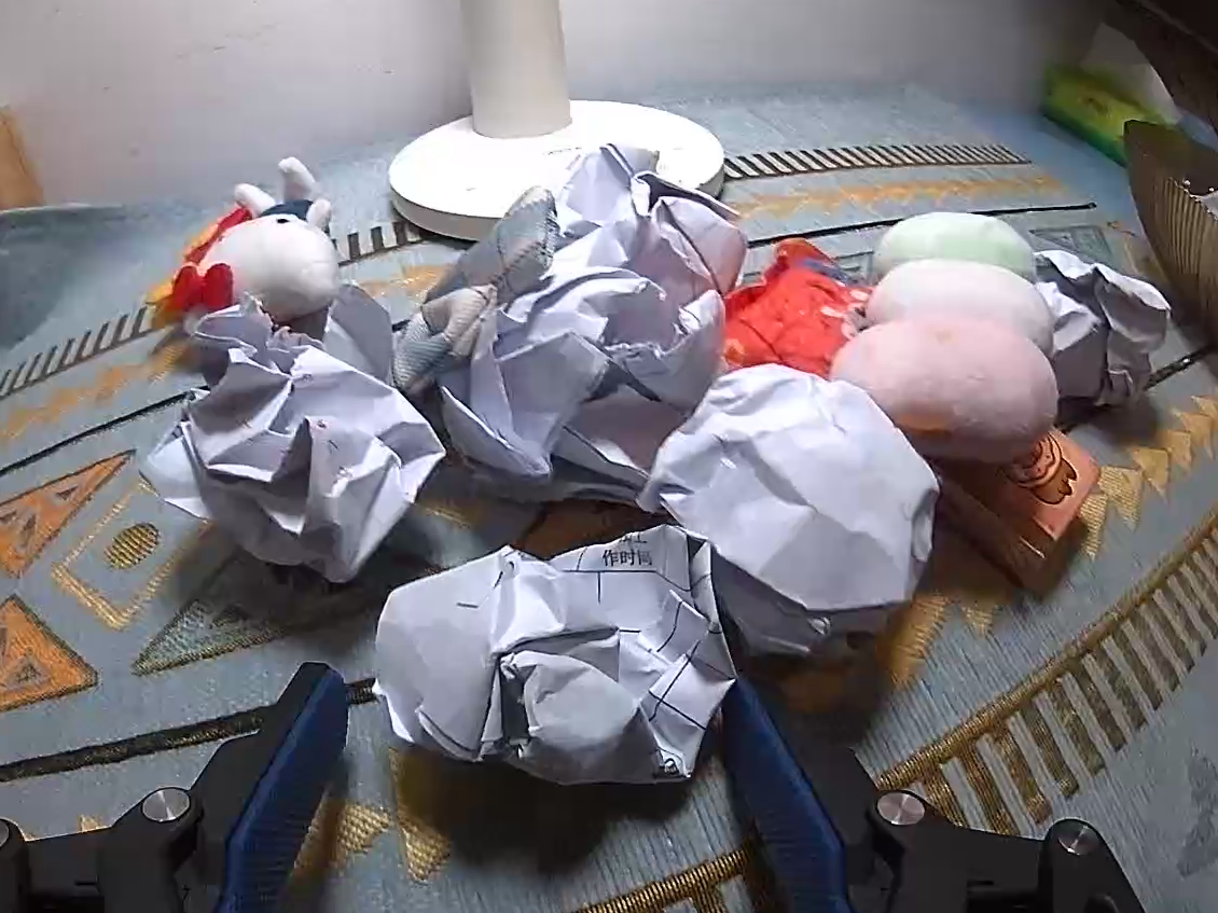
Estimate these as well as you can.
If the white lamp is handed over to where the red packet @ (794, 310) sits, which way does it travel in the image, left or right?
right

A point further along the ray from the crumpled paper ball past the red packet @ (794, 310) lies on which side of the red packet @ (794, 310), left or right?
right

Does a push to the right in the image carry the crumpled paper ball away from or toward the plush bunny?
away from

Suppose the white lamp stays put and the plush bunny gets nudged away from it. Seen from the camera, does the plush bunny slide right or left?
left

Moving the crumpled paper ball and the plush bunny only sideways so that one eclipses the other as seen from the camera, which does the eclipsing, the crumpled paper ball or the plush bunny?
the crumpled paper ball

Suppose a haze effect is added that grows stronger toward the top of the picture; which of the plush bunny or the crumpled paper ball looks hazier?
the plush bunny

